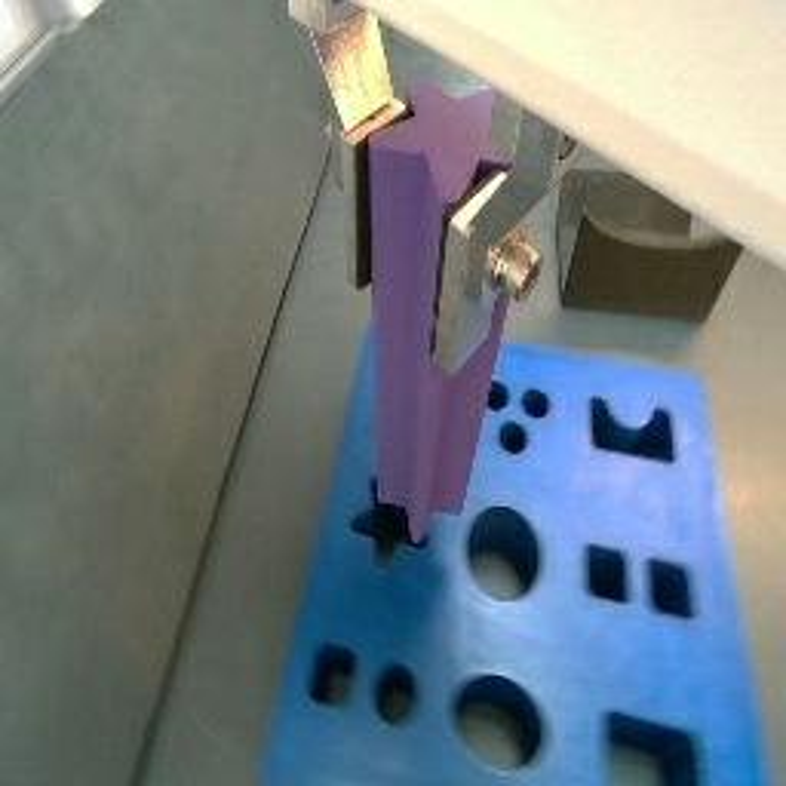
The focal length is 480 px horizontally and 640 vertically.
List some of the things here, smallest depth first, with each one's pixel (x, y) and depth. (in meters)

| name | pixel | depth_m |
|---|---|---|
| blue board with holes | [578, 621] | 0.251 |
| metal block with notch | [624, 247] | 0.372 |

